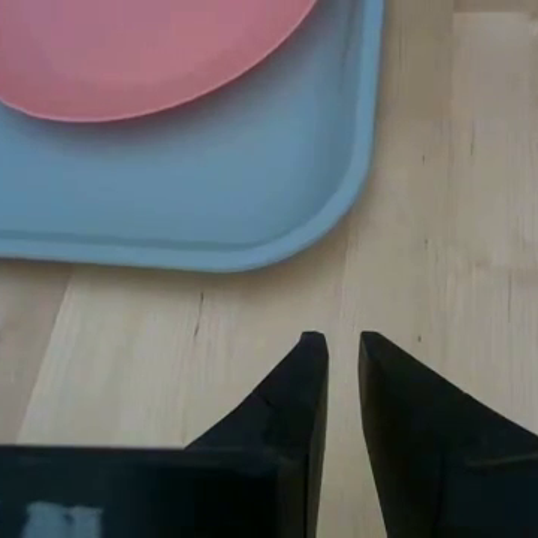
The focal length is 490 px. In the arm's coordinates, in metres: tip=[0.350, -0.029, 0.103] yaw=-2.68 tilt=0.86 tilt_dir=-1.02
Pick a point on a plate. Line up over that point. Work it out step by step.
Plate: pixel (124, 54)
Spot straight below the gripper: (345, 444)
Error right in the picture ≈ -0.130 m
Error up in the picture ≈ 0.238 m
Picture right, in the arm's axes = (cos(yaw), sin(yaw)) = (cos(-2.68), sin(-2.68)) = (-0.895, -0.445)
Picture up, in the arm's axes = (-sin(yaw), cos(yaw)) = (0.445, -0.895)
Move = error right × picture right + error up × picture up = -0.130 × (-0.895, -0.445) + 0.238 × (0.445, -0.895) = (0.222, -0.155) m
New position = tip + move = (0.350, -0.029) + (0.222, -0.155) = (0.572, -0.184) m
Distance to move = √(0.222² + (-0.155)²) = 0.271 m
Lined up already (within 0.02 m)? 0.271 ≥ 0.02, so no
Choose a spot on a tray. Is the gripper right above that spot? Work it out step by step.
Tray: pixel (111, 189)
Spot straight below the gripper: (345, 444)
Error right in the picture ≈ -0.125 m
Error up in the picture ≈ 0.137 m
Picture right, in the arm's axes = (cos(yaw), sin(yaw)) = (cos(-2.68), sin(-2.68)) = (-0.895, -0.445)
Picture up, in the arm's axes = (-sin(yaw), cos(yaw)) = (0.445, -0.895)
Move = error right × picture right + error up × picture up = -0.125 × (-0.895, -0.445) + 0.137 × (0.445, -0.895) = (0.173, -0.067) m
New position = tip + move = (0.350, -0.029) + (0.173, -0.067) = (0.523, -0.096) m
Distance to move = √(0.173² + (-0.067)²) = 0.186 m
Lined up (within 0.02 m)? 0.186 ≥ 0.02, so no
